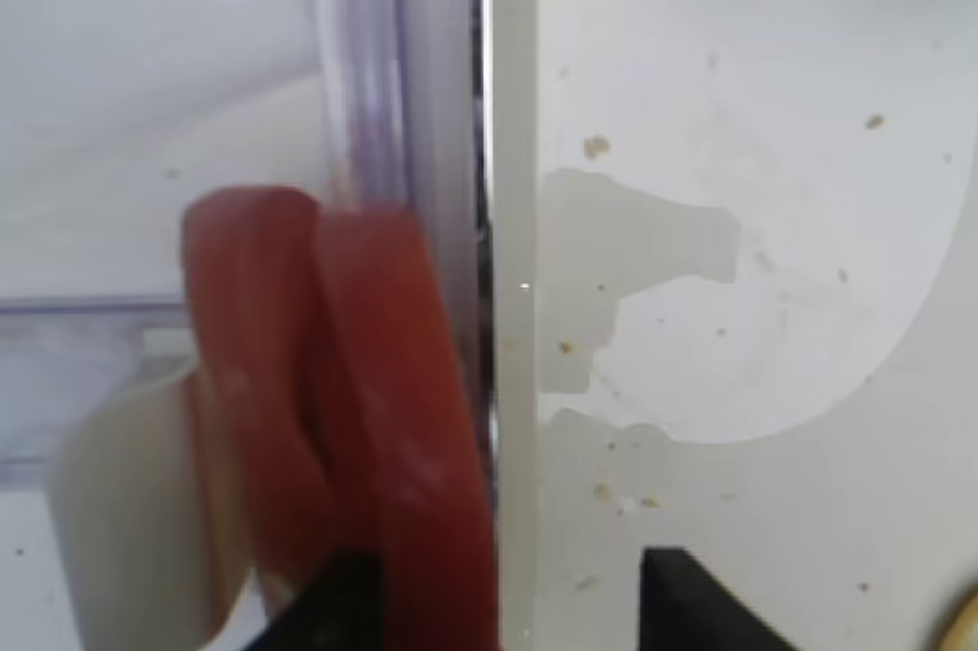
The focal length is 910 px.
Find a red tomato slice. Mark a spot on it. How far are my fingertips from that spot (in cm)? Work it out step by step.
Where the fingertips would meet: at (513, 615), depth ≈ 12.1 cm
Red tomato slice: at (323, 334), depth ≈ 10.8 cm
Forward = object depth - fingertip depth = 10.8 - 12.1 = -1.3 cm
Right of the fingertips ≈ -2.3 cm
Down from the fingertips ≈ -3.6 cm
Straight-line distance = √(forward² + right² + down²) = √((-1.3)² + (-2.3)² + (-3.6)²) = 4.5 cm
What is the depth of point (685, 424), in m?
0.167
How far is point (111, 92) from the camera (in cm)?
14.2
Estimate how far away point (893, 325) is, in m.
0.161
